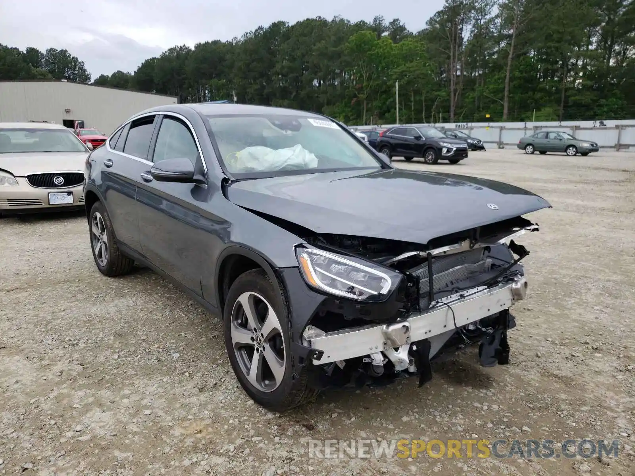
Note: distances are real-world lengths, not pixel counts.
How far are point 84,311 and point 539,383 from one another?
3.59 m

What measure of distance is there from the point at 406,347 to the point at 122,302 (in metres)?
3.00

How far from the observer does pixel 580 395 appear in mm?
2773

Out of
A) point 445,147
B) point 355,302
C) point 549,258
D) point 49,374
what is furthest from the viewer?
point 445,147

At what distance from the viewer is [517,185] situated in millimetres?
12297

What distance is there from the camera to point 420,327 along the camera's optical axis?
2199 mm

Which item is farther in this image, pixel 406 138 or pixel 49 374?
pixel 406 138

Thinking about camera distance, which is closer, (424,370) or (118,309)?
(424,370)

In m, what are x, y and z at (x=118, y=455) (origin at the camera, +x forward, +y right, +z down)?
(2.29, -0.97, 1.06)

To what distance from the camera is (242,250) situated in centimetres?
251

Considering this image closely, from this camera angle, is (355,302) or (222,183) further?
(222,183)

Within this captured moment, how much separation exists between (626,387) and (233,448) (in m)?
2.36

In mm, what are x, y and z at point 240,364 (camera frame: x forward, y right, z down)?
(2729, -449, 738)

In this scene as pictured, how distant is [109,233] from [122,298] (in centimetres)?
70

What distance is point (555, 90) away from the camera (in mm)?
59531

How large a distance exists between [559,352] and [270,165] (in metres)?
2.41

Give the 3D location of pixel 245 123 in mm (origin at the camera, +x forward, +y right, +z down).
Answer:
(3543, -541, -862)

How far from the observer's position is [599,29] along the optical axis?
58156 mm

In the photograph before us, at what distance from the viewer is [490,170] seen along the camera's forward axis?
660 inches

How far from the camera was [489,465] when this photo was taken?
7.21 feet

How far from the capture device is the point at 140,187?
12.5ft

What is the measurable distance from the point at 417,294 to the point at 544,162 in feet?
71.9

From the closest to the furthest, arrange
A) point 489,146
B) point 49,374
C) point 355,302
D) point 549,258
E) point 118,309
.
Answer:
point 355,302 → point 49,374 → point 118,309 → point 549,258 → point 489,146
